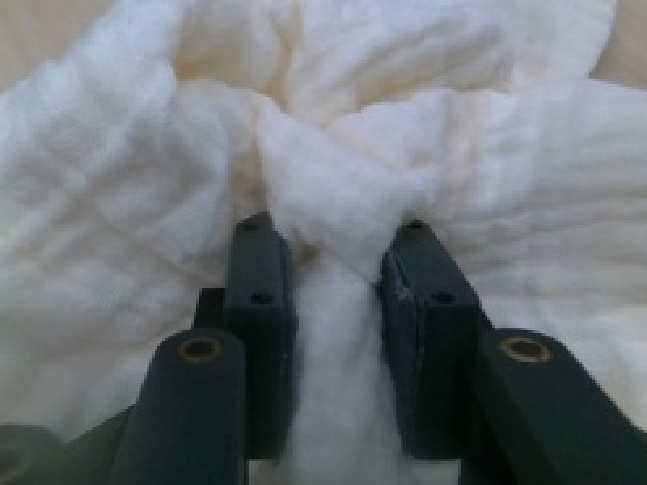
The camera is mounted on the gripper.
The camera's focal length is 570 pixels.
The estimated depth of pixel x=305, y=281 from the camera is 3.7 in.
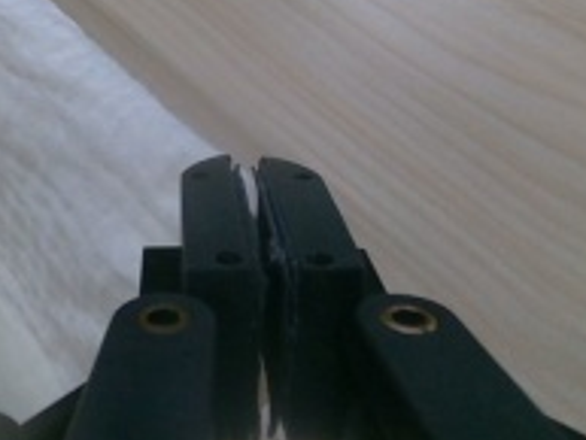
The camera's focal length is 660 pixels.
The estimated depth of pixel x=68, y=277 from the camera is 6.3 in.
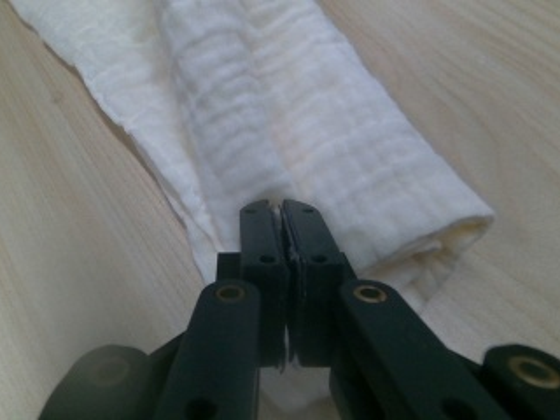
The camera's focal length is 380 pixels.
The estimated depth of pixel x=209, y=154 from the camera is 4.2 in.
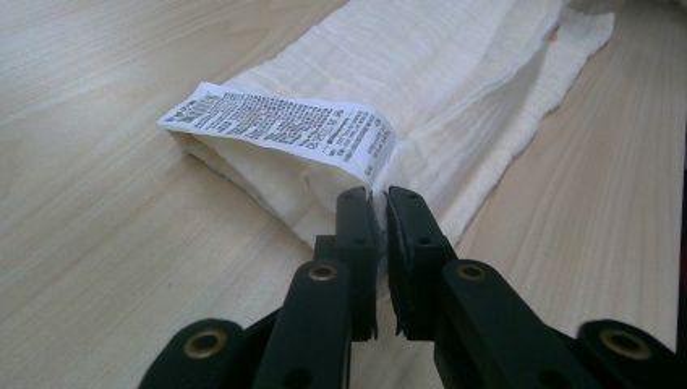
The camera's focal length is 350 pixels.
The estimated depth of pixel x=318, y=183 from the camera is 4.2 in.
